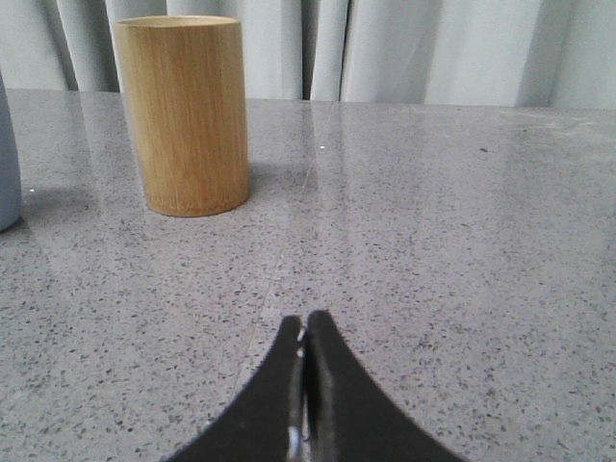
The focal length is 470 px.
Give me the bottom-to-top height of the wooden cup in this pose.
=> 0.126 metres
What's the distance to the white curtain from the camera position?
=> 0.631 metres
